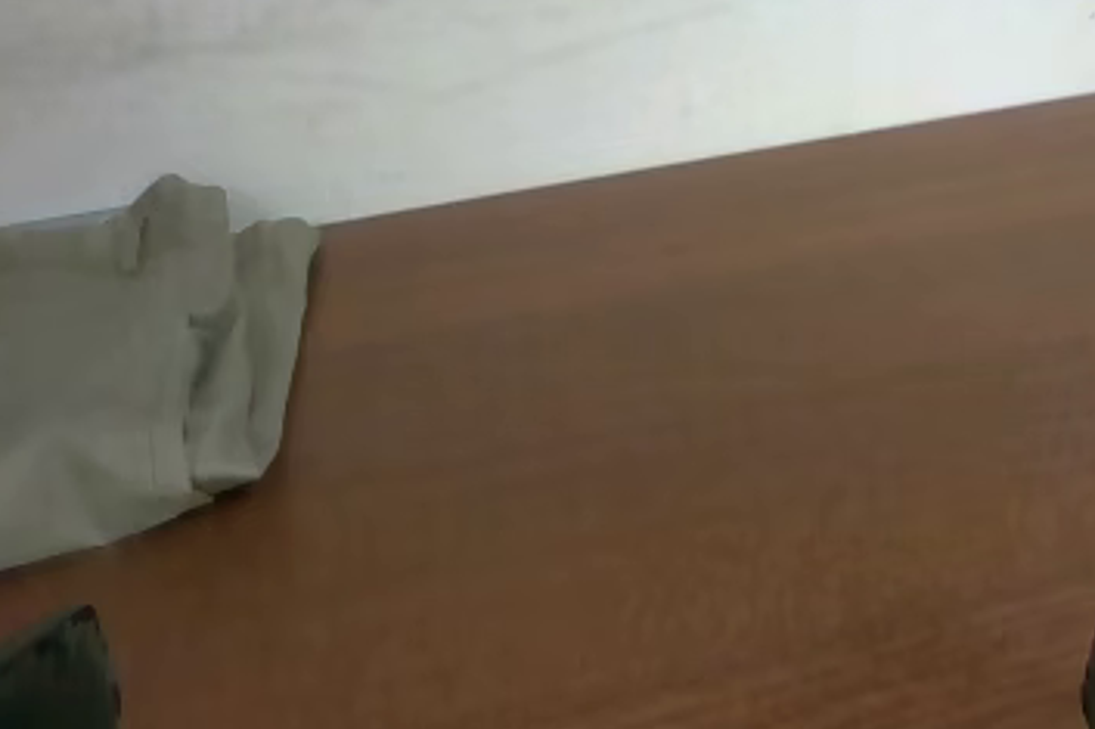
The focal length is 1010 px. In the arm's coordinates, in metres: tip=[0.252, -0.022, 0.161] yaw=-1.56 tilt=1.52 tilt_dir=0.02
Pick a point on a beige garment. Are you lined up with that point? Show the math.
Beige garment: at (1, 392)
Going straight down, the gripper lands: below the image
Offset right in the image: about -0.279 m
Offset up in the image: about 0.289 m
Image right, in the arm's axes = (cos(yaw), sin(yaw)) = (cos(-1.56), sin(-1.56)) = (0.011, -1.000)
Image up, in the arm's axes = (-sin(yaw), cos(yaw)) = (1.000, 0.011)
Move = offset right * image right + offset up * image up = -0.279 * (0.011, -1.000) + 0.289 * (1.000, 0.011) = (0.286, 0.282) m
New position = tip + move = (0.252, -0.022) + (0.286, 0.282) = (0.538, 0.260) m
Distance to move = sqrt(0.286^2 + 0.282^2) = 0.402 m
Lined up (within 0.02 m)? 0.402 >= 0.02, so no
